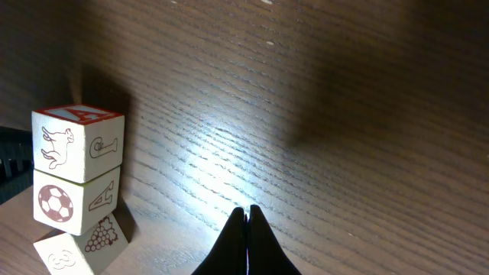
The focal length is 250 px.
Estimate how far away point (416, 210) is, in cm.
11.7
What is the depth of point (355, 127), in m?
0.11
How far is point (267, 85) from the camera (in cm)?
11.7
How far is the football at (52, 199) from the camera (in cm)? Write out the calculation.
Real size ≈ 2.0 cm
Opposite edges: (41, 188), (70, 218)
Size in pixels = √((70 − 41)² + (218 − 188)²) = 42 px
Distance from the camera = focal length × real size ÷ size in pixels = 250 × 2.0 ÷ 42 = 11.9 cm
